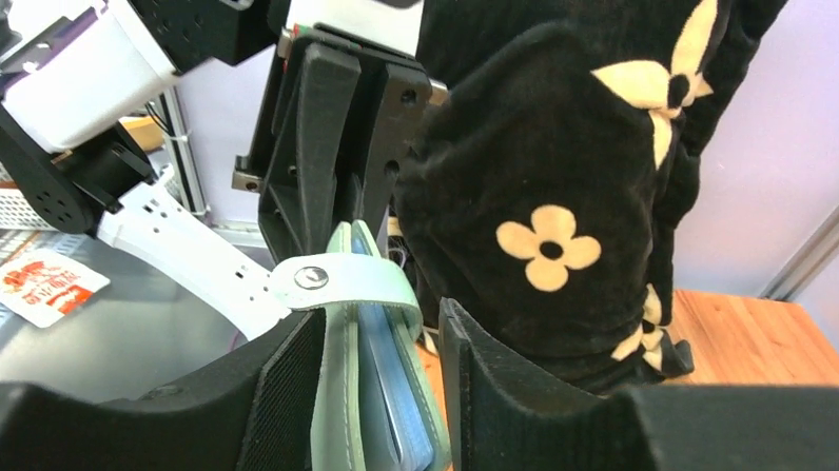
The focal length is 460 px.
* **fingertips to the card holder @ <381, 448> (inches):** 1.7
